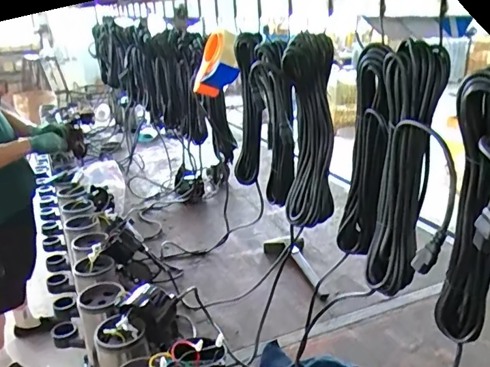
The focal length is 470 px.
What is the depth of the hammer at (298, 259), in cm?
135.3
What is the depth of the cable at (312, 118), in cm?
85.0
